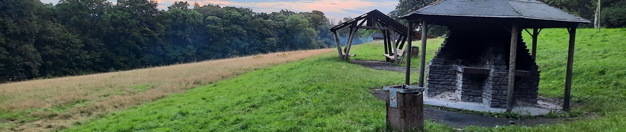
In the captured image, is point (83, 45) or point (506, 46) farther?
point (83, 45)

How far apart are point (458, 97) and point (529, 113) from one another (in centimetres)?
189

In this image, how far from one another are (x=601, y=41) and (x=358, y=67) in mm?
10726

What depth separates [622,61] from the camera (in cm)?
1236

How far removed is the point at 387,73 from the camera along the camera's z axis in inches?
583

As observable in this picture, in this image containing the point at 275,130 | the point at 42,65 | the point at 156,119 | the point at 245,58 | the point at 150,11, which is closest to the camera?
the point at 275,130

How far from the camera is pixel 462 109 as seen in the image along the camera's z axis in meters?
8.03

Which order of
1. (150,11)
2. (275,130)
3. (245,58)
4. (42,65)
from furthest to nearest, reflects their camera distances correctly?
(150,11) → (42,65) → (245,58) → (275,130)

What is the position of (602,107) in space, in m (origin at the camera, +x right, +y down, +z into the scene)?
(5.92, 0.85, 7.84)

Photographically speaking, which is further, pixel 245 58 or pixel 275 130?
pixel 245 58

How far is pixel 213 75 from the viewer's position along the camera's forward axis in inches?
661

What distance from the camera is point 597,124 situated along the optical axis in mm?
5469

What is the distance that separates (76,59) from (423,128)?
4147cm

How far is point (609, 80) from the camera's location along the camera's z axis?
10.7m

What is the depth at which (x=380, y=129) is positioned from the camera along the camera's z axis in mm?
5285

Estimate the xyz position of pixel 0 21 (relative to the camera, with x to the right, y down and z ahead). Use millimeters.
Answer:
(-24791, -3519, 30422)

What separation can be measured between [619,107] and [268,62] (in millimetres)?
15810

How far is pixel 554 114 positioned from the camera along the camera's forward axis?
7484 millimetres

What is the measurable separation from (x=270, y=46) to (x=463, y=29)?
171 feet

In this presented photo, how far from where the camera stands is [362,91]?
9.44 metres

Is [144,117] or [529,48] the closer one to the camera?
[144,117]

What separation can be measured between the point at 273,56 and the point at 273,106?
1816 cm

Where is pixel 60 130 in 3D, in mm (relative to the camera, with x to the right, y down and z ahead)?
(-5771, 1477, 8742)
